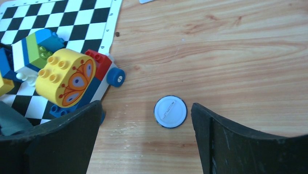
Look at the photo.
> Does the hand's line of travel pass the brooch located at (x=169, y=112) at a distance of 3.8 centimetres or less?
no
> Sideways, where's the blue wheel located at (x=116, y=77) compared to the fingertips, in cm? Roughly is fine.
Maybe 4 centimetres to the left.
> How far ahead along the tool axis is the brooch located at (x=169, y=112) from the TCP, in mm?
Something like 21 millimetres.
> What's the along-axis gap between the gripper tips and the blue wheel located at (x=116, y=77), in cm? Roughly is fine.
About 7 centimetres along the axis.
